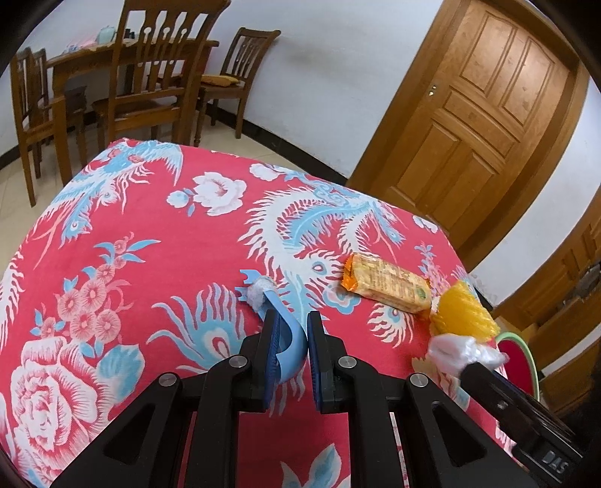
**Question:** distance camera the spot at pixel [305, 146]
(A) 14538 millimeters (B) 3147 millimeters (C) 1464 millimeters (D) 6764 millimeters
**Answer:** (C) 1464 millimeters

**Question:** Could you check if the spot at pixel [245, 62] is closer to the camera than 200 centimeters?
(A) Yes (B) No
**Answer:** (A) Yes

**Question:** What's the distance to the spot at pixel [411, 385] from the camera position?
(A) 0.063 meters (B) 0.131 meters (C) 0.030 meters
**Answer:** (A) 0.063 meters

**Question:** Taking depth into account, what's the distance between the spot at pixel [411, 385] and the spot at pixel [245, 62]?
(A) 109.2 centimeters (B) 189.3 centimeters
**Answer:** (B) 189.3 centimeters

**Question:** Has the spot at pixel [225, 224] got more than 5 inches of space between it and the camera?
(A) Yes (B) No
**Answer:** (A) Yes

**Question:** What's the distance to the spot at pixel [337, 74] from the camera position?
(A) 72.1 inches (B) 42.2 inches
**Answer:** (B) 42.2 inches

